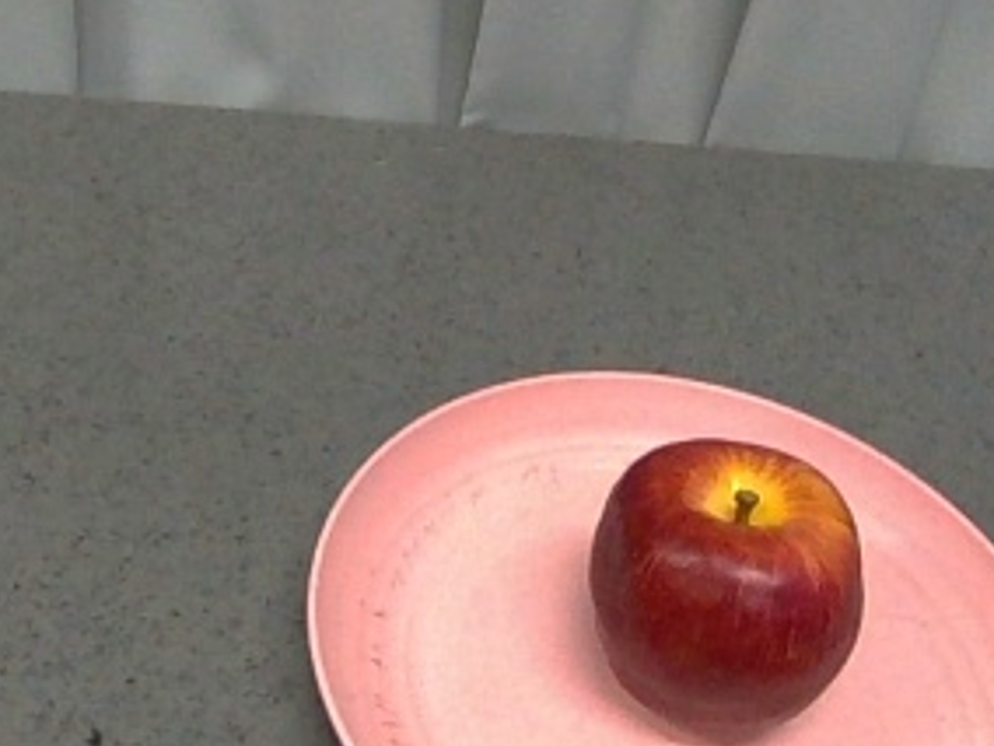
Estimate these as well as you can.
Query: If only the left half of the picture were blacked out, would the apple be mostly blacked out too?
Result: no
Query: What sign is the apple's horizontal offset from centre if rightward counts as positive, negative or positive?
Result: positive
